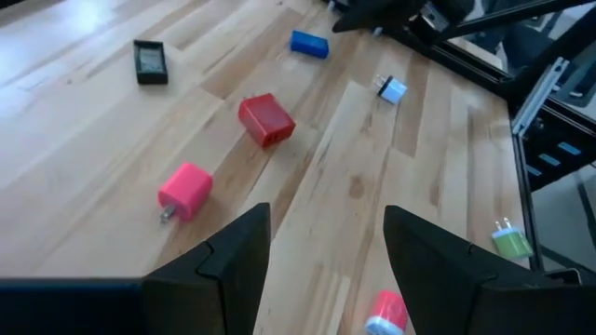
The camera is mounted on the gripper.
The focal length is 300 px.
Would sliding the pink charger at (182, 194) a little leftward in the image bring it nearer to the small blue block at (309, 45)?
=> No.
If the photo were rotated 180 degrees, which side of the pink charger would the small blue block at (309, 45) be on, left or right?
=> Left.
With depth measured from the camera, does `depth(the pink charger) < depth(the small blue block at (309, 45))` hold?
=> Yes.
